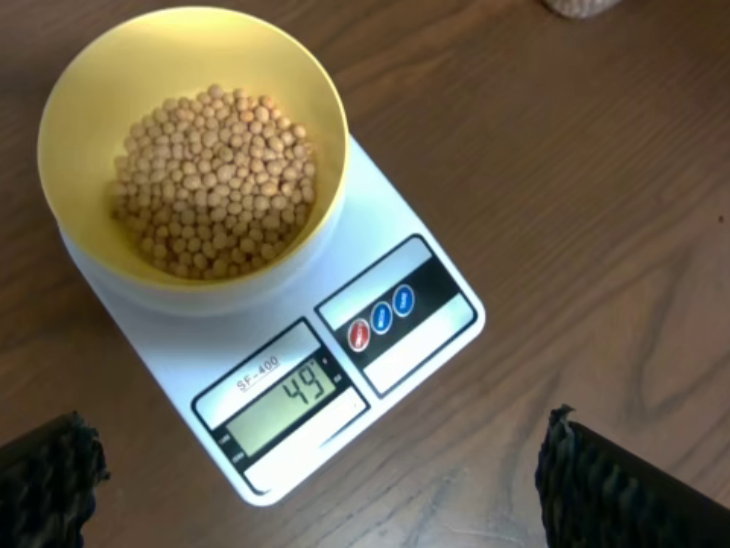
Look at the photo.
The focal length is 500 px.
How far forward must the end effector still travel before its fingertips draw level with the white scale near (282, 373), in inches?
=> 4.7
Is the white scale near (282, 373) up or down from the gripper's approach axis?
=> down
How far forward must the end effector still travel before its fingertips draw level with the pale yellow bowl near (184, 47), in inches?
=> 6.5
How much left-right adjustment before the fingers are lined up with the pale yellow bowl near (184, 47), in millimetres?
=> left by 61
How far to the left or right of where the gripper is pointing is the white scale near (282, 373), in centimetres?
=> left by 2.0
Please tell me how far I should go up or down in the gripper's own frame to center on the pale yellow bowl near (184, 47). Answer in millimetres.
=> up by 67
